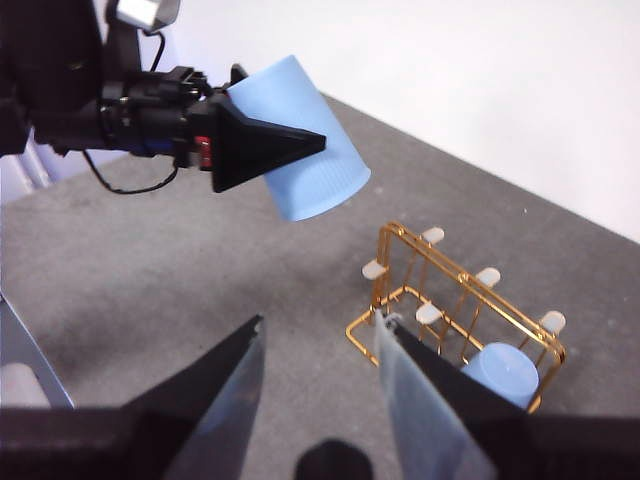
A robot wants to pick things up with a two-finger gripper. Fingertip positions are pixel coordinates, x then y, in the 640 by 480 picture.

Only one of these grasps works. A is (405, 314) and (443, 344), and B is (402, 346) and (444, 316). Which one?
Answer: A

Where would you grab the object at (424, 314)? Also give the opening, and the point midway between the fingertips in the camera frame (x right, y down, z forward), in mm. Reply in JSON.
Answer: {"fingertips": [[408, 317], [437, 342]], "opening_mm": 41, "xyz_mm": [102, 99, 487]}

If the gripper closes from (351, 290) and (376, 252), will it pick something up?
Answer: No

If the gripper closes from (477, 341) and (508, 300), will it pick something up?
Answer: Yes

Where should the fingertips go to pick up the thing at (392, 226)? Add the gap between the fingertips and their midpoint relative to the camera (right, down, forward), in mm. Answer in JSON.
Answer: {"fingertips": [[444, 312], [491, 286]], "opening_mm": 67, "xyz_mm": [148, 64, 475]}

